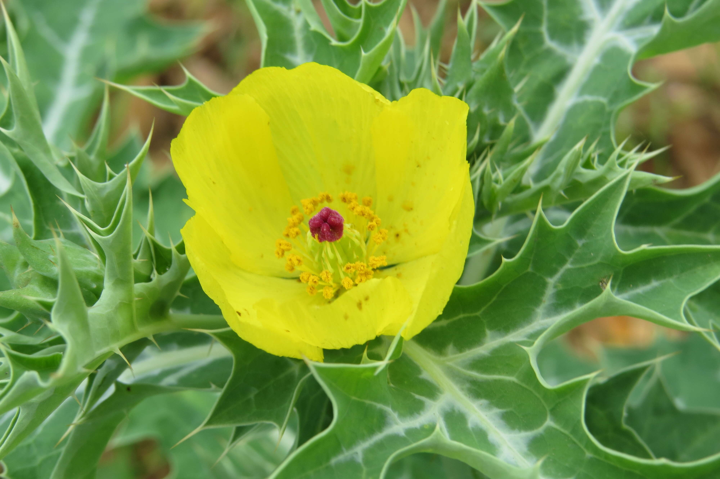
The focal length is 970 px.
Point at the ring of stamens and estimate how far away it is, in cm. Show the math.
Pixel: (333, 255)
Edge pixels: (285, 262), (386, 230)
Size in the image = √((386 - 285)² + (262 - 230)²) = 106 px
True size ≈ 1.9 cm
Depth = focal length × true size / size in the image = 970 × 1.9 / 106 = 17.4 cm
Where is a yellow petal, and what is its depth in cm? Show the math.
Pixel: (235, 178)
Edge pixels: (209, 101), (266, 273)
Size in the image = √((266 - 209)² + (273 - 101)²) = 181 px
True size ≈ 3.0 cm
Depth = focal length × true size / size in the image = 970 × 3.0 / 181 = 16.1 cm
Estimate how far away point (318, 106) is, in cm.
16.0
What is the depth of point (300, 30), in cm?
17.5
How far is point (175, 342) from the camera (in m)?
0.175
